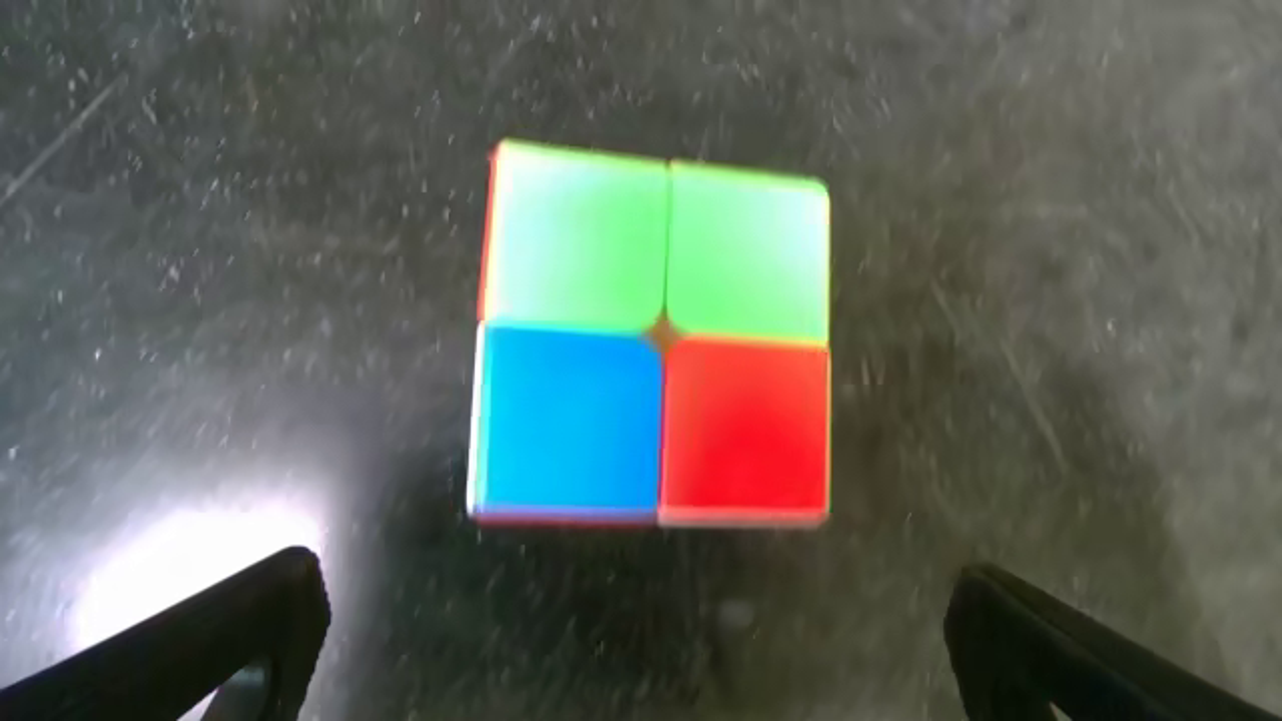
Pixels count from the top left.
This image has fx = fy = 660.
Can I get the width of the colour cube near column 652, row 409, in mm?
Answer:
51 mm
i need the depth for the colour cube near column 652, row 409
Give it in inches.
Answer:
3.6 in from the camera.
